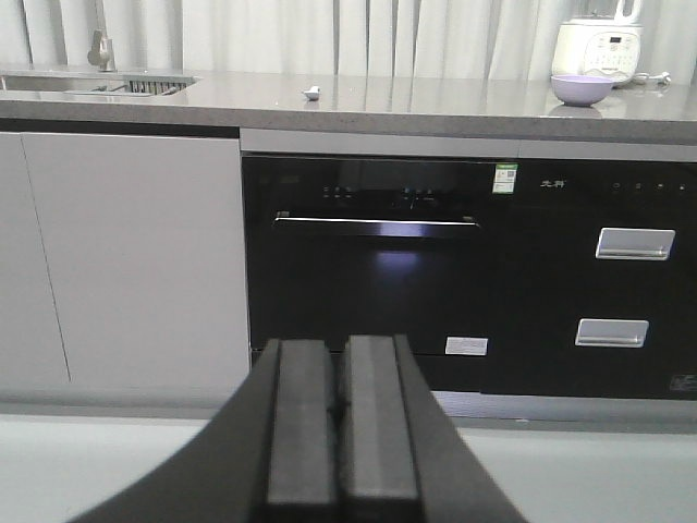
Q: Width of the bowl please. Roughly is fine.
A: 0.07 m
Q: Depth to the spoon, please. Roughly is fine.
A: 1.21 m
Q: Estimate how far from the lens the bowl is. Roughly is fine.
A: 1.17 m
